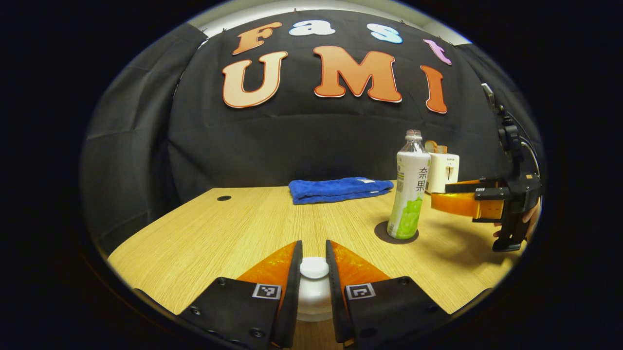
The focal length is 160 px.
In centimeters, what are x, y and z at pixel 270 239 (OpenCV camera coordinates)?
(-8.8, 15.0, 29.8)

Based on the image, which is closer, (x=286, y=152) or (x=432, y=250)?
(x=432, y=250)

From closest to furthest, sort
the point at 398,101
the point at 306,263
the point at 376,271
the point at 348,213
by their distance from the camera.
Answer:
1. the point at 376,271
2. the point at 306,263
3. the point at 348,213
4. the point at 398,101

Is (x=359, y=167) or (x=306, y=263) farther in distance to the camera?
(x=359, y=167)

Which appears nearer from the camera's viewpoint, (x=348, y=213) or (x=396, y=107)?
(x=348, y=213)

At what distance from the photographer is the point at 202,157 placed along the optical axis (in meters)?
0.649

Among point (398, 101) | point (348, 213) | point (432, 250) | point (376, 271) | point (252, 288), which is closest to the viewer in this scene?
point (252, 288)

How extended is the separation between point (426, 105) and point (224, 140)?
96.8 centimetres

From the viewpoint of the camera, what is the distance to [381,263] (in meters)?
0.198

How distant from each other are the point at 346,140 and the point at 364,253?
0.496 m

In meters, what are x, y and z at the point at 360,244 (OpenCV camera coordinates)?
(0.094, 0.146, 0.263)

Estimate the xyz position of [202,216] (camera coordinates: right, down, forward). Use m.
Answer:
(-0.334, 0.135, 0.376)

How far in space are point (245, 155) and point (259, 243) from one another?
0.494 metres

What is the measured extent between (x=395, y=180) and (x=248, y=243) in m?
0.653

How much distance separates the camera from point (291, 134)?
2.012ft

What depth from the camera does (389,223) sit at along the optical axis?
27.9 cm

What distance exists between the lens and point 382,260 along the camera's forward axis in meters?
0.205

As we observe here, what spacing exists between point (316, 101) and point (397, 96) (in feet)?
1.179

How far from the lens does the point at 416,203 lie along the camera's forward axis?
223 mm

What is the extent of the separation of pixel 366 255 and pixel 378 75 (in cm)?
73.6

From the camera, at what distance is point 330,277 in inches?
3.36

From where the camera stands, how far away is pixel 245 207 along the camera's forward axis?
0.472 metres

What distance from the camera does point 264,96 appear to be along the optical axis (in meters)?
0.570
